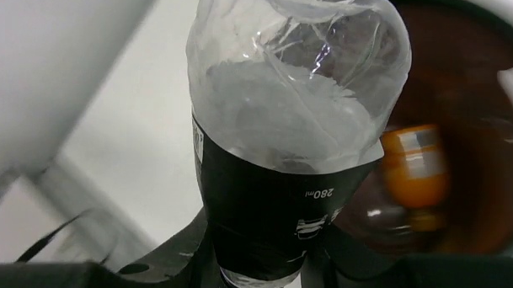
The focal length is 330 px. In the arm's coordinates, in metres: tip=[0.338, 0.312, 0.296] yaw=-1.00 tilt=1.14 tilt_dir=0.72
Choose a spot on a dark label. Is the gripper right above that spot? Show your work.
Dark label: at (274, 205)
Spot straight below the gripper: (260, 205)
Gap right in the image ≈ 0.024 m
Gap up in the image ≈ -0.008 m
Image right, in the arm's axes = (cos(yaw), sin(yaw)) = (cos(-1.00), sin(-1.00)) = (0.540, -0.841)
Image up, in the arm's axes = (-sin(yaw), cos(yaw)) = (0.841, 0.540)
Move = gap right × image right + gap up × image up = 0.024 × (0.540, -0.841) + (-0.008) × (0.841, 0.540) = (0.006, -0.025) m
Target = tip + move = (0.338, 0.312) + (0.006, -0.025) = (0.344, 0.287) m
Length of the move = √(0.006² + (-0.025)²) = 0.026 m
Lined up (within 0.02 m)? 0.026 ≥ 0.02, so no
